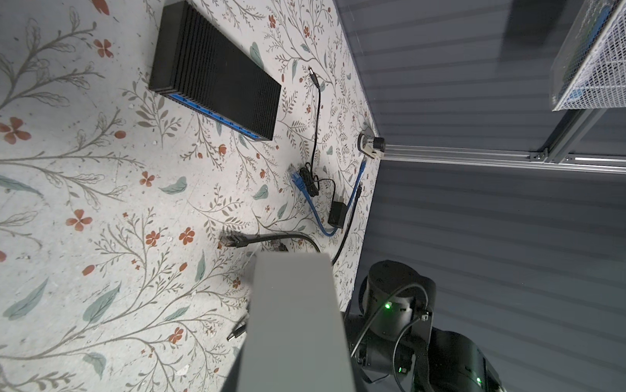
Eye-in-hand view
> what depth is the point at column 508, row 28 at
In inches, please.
19.4 inches
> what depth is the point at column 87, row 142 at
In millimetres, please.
168 millimetres
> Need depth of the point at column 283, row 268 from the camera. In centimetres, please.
7.9 centimetres
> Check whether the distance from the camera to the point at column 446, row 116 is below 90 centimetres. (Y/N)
Y
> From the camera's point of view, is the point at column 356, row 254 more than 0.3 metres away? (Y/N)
Y
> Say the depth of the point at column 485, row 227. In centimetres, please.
80.6 centimetres
